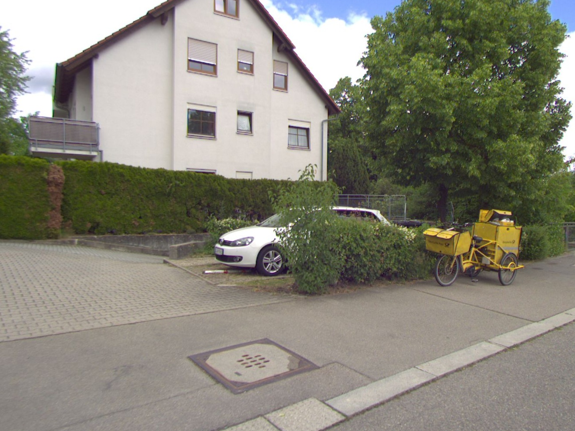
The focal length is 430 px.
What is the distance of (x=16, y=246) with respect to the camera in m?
11.8

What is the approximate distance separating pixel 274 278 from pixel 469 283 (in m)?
3.88

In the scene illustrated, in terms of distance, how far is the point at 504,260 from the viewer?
8.43 meters

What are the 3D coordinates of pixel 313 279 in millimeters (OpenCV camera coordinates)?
(425, 984, 6858)

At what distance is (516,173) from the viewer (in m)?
10.6

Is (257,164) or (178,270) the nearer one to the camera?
(178,270)

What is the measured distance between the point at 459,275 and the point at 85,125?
14.5 meters

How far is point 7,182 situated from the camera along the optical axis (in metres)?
13.0

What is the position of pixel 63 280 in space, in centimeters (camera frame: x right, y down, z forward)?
(-379, 106, 759)

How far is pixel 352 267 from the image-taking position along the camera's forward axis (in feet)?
24.4

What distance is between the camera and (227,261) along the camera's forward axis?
905 cm

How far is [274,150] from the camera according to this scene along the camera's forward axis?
21.0 m

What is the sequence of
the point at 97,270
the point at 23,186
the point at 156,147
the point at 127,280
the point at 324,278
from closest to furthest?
the point at 324,278 < the point at 127,280 < the point at 97,270 < the point at 23,186 < the point at 156,147

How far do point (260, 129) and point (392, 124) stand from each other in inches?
428

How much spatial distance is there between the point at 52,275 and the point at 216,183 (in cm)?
906

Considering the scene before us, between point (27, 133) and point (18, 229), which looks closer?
point (18, 229)

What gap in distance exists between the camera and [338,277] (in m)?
7.30

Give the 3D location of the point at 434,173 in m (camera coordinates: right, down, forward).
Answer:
(4.01, -1.09, 11.47)

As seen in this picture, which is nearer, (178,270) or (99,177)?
(178,270)

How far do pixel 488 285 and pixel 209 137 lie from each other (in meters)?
13.8

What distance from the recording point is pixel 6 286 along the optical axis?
6.94 metres

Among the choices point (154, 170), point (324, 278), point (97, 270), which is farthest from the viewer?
point (154, 170)

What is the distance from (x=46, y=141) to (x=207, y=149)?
5961 mm
